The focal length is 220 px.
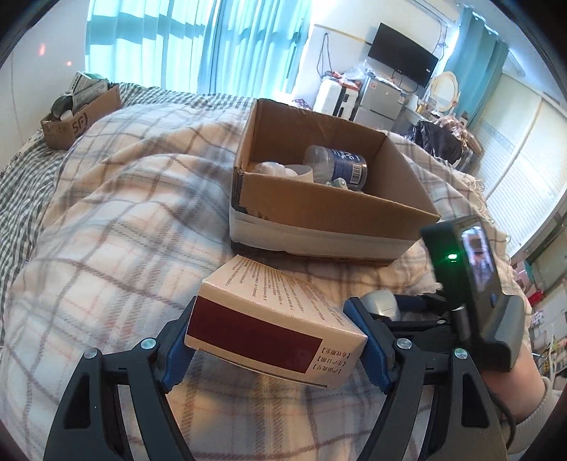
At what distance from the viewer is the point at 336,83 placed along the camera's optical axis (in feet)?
4.423

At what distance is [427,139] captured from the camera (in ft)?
3.245

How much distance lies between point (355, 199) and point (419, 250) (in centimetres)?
20.3

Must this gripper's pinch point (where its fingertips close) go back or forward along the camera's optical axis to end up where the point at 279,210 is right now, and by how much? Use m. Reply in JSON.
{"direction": "forward", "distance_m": 0.043}

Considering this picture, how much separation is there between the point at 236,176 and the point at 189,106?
419mm

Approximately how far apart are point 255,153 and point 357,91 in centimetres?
167.8

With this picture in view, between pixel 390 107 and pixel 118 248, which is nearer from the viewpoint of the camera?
pixel 118 248

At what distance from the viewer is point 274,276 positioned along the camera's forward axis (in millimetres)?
153

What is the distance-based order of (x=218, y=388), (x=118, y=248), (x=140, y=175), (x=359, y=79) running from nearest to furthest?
(x=218, y=388) < (x=118, y=248) < (x=140, y=175) < (x=359, y=79)

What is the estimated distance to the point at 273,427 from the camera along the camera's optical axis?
0.348 ft

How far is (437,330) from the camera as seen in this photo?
12.0 centimetres

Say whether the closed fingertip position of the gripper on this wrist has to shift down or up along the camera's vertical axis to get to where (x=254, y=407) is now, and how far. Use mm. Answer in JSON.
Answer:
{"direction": "down", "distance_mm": 74}

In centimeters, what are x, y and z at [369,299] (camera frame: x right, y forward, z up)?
(10.4, 22.0, -6.2)

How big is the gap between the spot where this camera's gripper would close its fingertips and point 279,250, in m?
0.093

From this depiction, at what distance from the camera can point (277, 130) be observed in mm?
288

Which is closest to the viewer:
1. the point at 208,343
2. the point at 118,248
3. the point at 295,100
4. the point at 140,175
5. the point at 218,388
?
the point at 208,343

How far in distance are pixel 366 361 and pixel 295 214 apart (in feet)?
0.413

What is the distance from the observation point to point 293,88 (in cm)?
173.9

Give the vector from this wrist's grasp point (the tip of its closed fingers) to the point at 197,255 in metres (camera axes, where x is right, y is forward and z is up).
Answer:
(-0.065, 0.046, 0.024)

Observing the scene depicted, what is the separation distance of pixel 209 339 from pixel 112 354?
0.146 ft

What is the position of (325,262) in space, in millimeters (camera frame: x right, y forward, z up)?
(59, 254, -22)

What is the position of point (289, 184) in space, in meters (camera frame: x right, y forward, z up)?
(0.010, 0.154, 0.042)

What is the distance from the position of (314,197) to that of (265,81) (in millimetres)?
2235

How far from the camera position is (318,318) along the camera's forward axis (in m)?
0.084

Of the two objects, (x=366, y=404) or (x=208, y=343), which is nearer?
(x=208, y=343)

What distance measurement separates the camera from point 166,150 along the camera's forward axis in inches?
9.58
